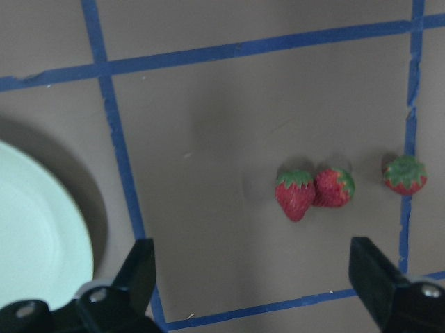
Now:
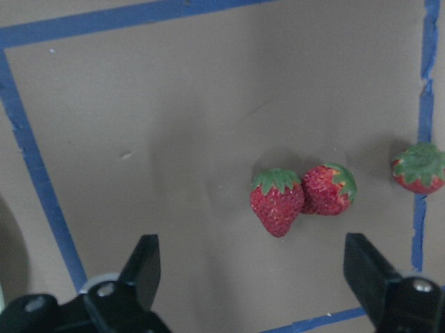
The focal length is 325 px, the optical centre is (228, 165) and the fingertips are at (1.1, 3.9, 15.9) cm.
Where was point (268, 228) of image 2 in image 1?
[287, 214]
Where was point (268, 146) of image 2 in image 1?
[290, 153]
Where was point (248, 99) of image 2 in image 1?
[277, 117]
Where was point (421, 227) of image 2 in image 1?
[407, 224]
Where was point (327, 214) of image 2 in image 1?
[332, 206]
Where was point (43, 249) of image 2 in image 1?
[120, 223]
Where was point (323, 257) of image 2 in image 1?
[328, 243]
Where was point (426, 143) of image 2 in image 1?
[409, 155]
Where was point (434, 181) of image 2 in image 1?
[412, 185]
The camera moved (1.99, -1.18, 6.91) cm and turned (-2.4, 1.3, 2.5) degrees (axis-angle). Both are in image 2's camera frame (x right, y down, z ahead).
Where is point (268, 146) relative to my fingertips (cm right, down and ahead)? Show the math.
In image 1: (290, 153)
Lens distortion: small
Without the rotation = (290, 153) rotated by (2.4, -1.3, -2.5) degrees = (282, 137)
Shift in x = 282 − 268 = 14 px
Pixels from centre = 282 − 228 = 54 px
Depth = (focal length × move right − pixels from centre × move ahead) / shift = (325 × 1.99 − 54 × 6.91) / 14 = (646.75 − 373.14) / 14 = 273.61 / 14 = 19.5 cm
Right of the camera = (x − centre x) × depth / focal length = (268 − 228) × 19.5 / 325 = 2.4 cm
Down from the camera = (y − centre y) × depth / focal length = (146 − 165) × 19.5 / 325 = -1.1 cm
Offset = (right, down, depth) − fingertips = (2.4, -1.1, 19.5) − (1.1, 3.9, 15.9) = (1.3, -5.0, 3.6) cm
Would the fingertips close on that exact spot? no
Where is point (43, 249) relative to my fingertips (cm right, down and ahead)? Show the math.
In image 1: (120, 223)
Lens distortion: small
Without the rotation = (120, 223) rotated by (2.4, -1.3, -2.5) degrees = (115, 214)
Shift in x = 115 − 43 = 72 px
Pixels from centre = 115 − 228 = -113 px
Depth = (focal length × move right − pixels from centre × move ahead) / shift = (325 × 1.99 − (-113) × 6.91) / 72 = (646.75 − (-780.83)) / 72 = 1427.58 / 72 = 19.8 cm
Right of the camera = (x − centre x) × depth / focal length = (43 − 228) × 19.8 / 325 = -11.3 cm
Down from the camera = (y − centre y) × depth / focal length = (249 − 165) × 19.8 / 325 = 5.1 cm
Offset = (right, down, depth) − fingertips = (-11.3, 5.1, 19.8) − (1.1, 3.9, 15.9) = (-12.4, 1.2, 3.9) cm
Would the fingertips close on that exact spot? no
